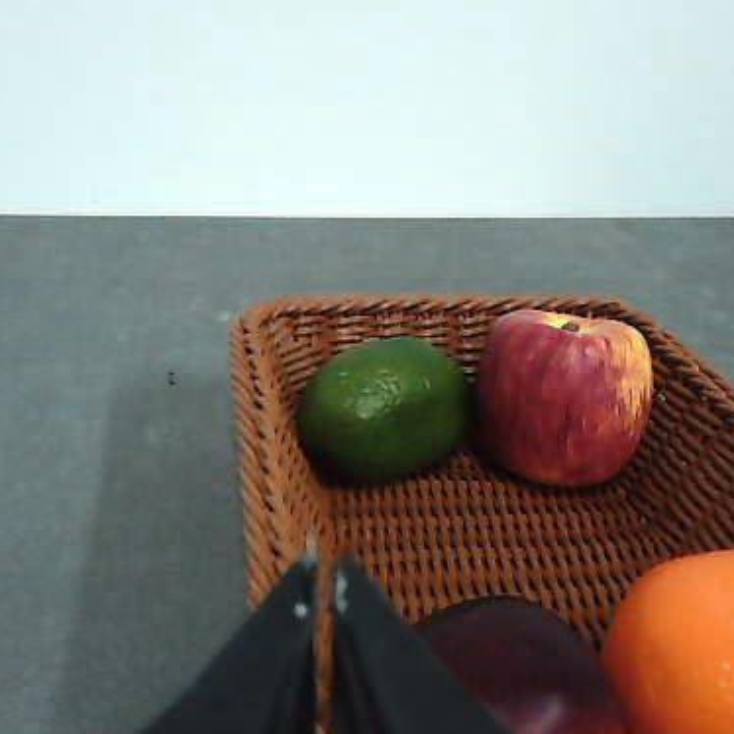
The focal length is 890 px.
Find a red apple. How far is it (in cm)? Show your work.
Position in the image: (566, 387)
Endpoints: (478, 388), (649, 411)
Size in the image = √((649 − 478)² + (411 − 388)²) = 173 px
Real size ≈ 6.7 cm
Distance = focal length × real size ÷ size in the image = 890 × 6.7 ÷ 173 = 34.5 cm
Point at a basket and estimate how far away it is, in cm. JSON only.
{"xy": [719, 479], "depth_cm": 33.5}
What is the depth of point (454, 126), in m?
0.721
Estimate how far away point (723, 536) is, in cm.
32.5
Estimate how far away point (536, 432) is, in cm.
35.1
